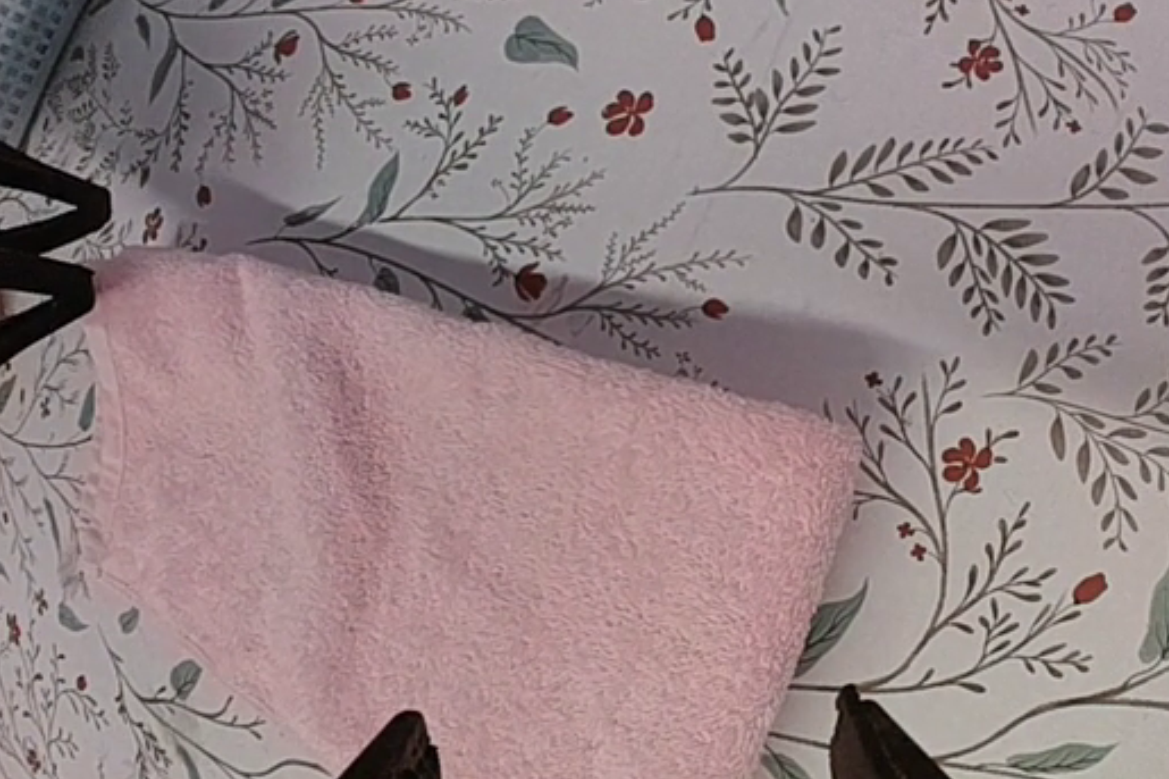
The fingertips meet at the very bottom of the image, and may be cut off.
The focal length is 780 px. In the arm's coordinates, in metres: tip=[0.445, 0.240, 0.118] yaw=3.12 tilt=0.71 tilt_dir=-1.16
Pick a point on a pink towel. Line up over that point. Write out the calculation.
Pink towel: pixel (391, 507)
Spot straight below the gripper: (754, 638)
Error right in the image: about -0.109 m
Error up in the image: about 0.032 m
Image right, in the arm's axes = (cos(yaw), sin(yaw)) = (cos(3.12), sin(3.12)) = (-1.000, 0.022)
Image up, in the arm's axes = (-sin(yaw), cos(yaw)) = (-0.022, -1.000)
Move = error right * image right + error up * image up = -0.109 * (-1.000, 0.022) + 0.032 * (-0.022, -1.000) = (0.108, -0.034) m
Target = tip + move = (0.445, 0.240) + (0.108, -0.034) = (0.553, 0.206) m
Length of the move = sqrt(0.108^2 + (-0.034)^2) = 0.113 m
Already lined up (within 0.02 m)? 0.113 >= 0.02, so no
